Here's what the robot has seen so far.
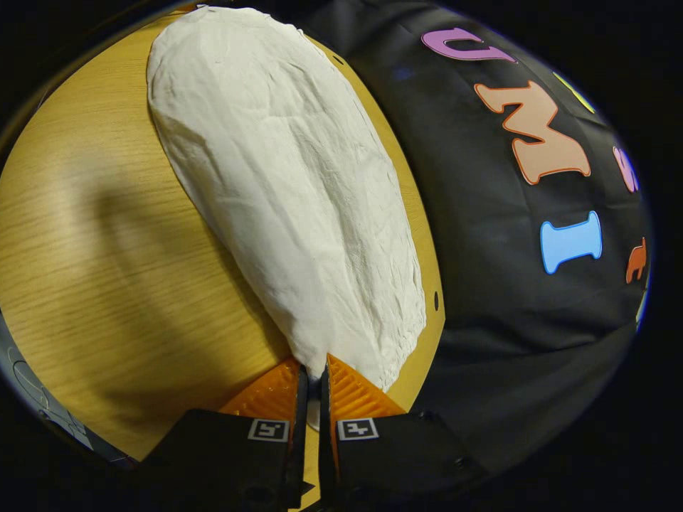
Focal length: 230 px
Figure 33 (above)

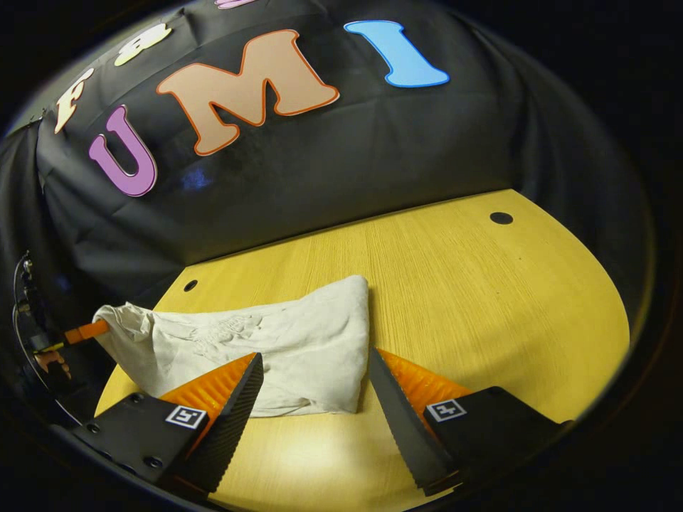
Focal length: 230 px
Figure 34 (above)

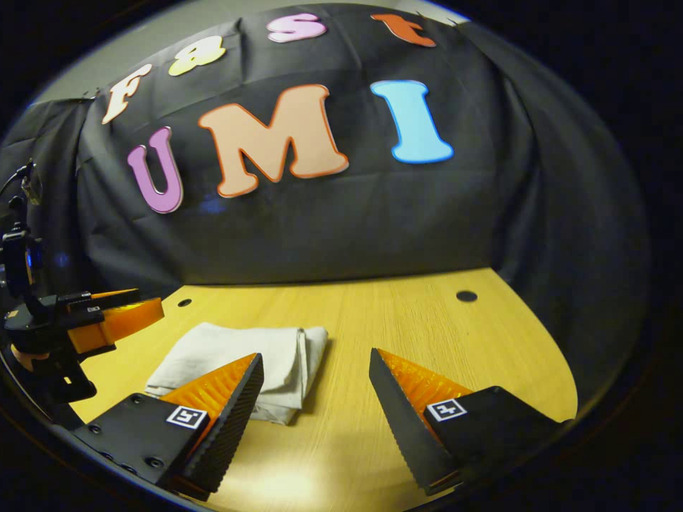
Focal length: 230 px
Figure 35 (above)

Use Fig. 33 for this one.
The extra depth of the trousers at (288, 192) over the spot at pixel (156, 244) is six centimetres.
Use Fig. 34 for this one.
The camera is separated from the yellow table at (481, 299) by twenty-eight centimetres.
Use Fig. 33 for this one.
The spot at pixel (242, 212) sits ten centimetres from the camera.
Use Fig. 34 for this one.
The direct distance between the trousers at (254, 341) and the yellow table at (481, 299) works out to thirty-three centimetres.
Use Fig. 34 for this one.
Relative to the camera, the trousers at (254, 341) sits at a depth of twenty-eight centimetres.
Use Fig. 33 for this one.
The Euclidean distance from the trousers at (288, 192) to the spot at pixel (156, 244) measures nine centimetres.
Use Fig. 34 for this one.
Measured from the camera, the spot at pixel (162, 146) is thirty-seven centimetres away.
